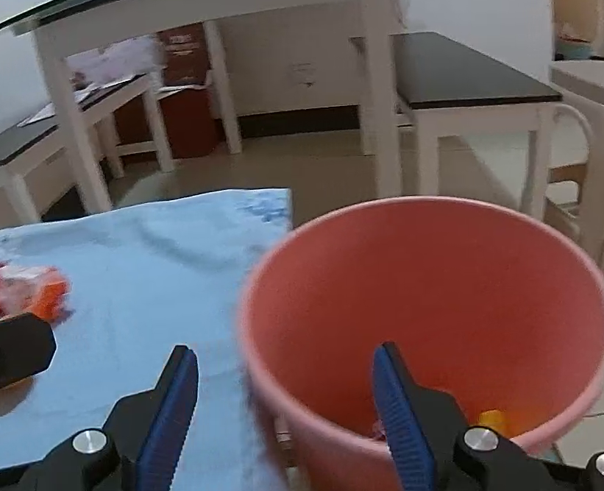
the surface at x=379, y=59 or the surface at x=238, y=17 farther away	the surface at x=238, y=17
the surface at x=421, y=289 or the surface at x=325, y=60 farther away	the surface at x=325, y=60
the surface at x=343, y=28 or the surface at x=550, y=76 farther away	the surface at x=343, y=28
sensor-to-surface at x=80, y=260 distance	0.40 m
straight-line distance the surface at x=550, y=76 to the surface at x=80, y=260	0.99 m
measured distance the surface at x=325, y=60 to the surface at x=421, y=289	1.66 m
